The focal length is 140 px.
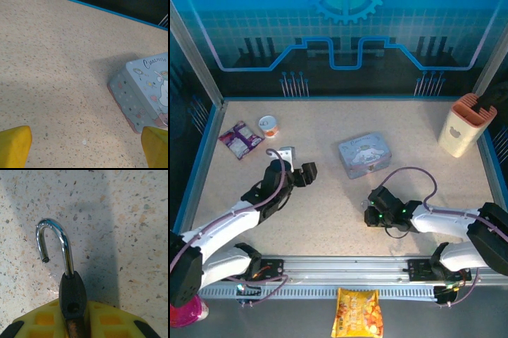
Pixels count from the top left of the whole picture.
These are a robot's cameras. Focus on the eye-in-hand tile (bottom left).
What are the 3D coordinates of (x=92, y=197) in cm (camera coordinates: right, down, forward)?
(0.5, -3.5, 8.7)

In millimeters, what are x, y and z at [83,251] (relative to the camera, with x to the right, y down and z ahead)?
(0, -2, 91)

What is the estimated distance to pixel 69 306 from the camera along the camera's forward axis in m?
0.07

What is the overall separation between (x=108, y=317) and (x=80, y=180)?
0.274 ft

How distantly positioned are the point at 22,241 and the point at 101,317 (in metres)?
0.08

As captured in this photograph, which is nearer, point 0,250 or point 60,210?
point 60,210

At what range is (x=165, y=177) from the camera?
0.240 feet

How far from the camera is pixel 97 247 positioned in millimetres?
88

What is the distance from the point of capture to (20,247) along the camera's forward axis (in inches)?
4.32

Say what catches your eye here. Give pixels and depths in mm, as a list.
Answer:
- counter (146,222): 78 mm
- padlock (73,296): 69 mm

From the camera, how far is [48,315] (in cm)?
7.0

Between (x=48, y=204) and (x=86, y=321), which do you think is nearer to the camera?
(x=86, y=321)

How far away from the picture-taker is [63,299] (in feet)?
0.22

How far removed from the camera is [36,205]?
10.1 cm

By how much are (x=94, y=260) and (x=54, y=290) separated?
3.9 cm

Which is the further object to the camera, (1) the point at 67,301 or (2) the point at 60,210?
(2) the point at 60,210

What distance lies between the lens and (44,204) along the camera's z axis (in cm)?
9.8

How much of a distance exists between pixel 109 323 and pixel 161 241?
0.05 metres
